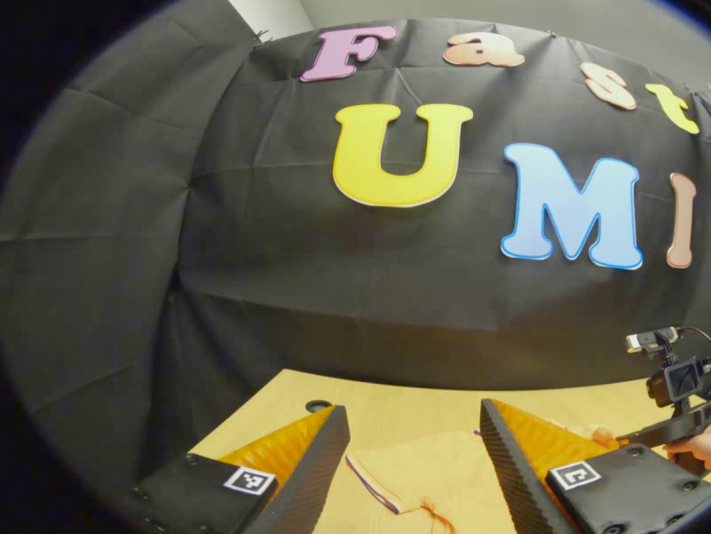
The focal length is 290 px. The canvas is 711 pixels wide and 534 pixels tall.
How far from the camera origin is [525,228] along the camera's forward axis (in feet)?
1.880

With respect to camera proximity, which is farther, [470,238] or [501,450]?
[470,238]

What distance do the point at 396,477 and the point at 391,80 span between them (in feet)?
3.541

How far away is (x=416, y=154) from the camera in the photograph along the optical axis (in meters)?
0.668

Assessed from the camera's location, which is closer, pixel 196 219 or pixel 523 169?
pixel 523 169

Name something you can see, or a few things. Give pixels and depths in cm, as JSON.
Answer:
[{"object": "table", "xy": [385, 417], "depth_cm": 49.1}]

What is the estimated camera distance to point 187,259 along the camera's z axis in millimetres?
801

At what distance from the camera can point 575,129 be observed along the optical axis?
53.8 centimetres

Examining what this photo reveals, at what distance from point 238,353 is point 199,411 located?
396 millimetres

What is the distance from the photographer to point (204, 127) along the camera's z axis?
0.839 meters

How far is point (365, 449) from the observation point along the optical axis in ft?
1.268

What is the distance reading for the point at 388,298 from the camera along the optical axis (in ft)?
2.132

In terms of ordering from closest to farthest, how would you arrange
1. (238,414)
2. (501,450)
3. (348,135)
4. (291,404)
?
(501,450)
(238,414)
(291,404)
(348,135)

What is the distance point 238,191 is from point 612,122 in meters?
1.199

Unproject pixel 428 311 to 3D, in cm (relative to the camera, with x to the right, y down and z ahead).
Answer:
(16.5, 11.5, 62.6)

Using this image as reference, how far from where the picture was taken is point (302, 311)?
2.287 feet

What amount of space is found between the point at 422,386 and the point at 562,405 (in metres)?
0.354

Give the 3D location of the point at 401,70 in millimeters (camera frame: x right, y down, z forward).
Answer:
(100, -708, 688)
